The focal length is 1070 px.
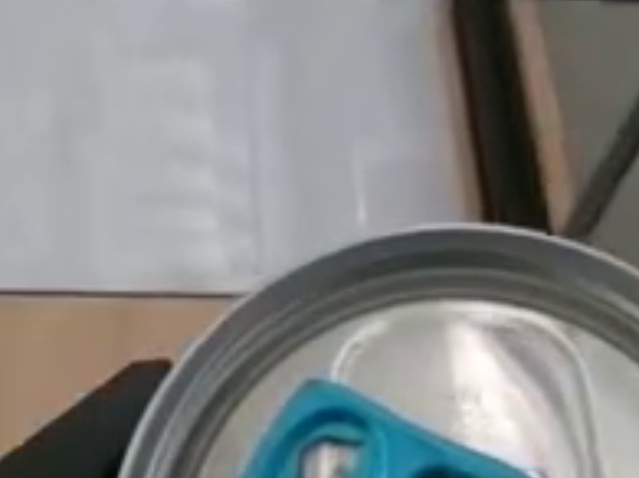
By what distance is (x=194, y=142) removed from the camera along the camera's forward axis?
1.355 ft

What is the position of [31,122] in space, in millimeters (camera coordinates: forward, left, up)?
(409, 110, 44)

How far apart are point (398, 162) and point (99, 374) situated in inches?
6.42

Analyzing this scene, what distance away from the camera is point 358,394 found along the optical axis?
81mm

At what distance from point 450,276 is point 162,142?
0.335 metres

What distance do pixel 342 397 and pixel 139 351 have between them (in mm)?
234

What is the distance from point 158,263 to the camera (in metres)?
0.381

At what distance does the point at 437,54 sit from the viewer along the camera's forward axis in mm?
451

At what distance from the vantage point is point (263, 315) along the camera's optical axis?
0.273 ft

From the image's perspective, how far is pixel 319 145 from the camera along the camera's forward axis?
41.8cm

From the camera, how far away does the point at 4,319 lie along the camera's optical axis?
1.011 feet

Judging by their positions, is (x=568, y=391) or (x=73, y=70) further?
(x=73, y=70)

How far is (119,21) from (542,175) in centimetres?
18.4

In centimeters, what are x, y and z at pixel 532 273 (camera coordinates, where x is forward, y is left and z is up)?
(8.6, -1.7, -0.3)

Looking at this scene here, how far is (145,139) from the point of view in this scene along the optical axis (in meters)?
0.410

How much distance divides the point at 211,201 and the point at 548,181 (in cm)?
12.6

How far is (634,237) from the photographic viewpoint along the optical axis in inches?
57.56

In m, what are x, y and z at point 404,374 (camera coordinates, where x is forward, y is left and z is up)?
(0.083, -0.007, -0.011)

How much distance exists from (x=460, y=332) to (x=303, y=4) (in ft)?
1.278
